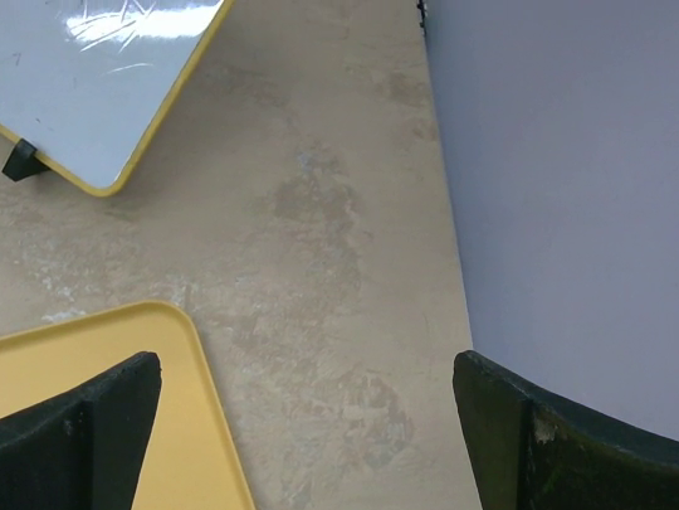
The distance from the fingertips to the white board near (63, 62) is 34.3 cm.
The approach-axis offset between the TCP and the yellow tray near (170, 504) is 3.1 cm.
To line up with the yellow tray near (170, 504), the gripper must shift left.
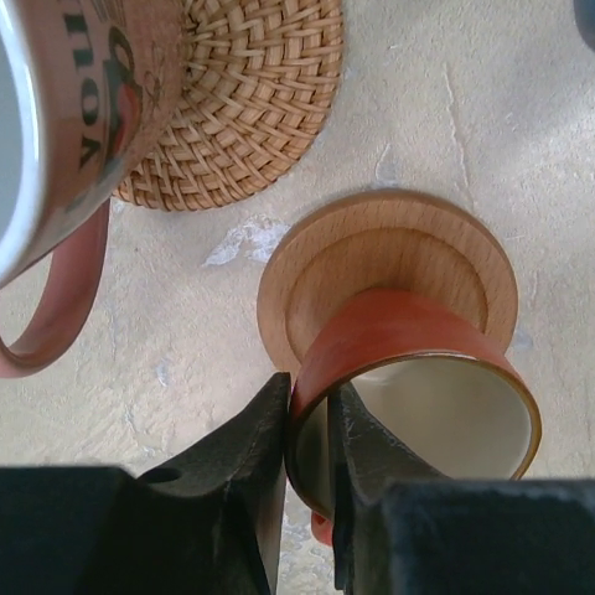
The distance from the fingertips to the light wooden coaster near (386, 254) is 4.7 cm.
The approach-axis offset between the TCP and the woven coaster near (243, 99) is 5.2 cm.
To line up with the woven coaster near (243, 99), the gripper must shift left.
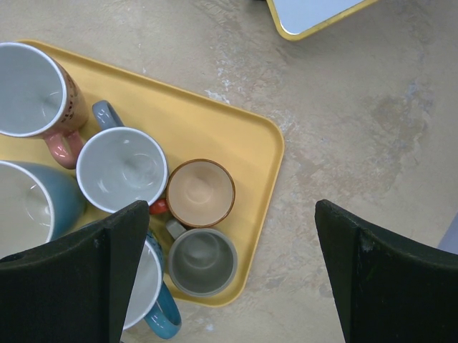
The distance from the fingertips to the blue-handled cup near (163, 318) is 14.1 cm.
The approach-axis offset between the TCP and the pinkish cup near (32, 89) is 13.5 cm.
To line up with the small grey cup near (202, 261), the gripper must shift left.
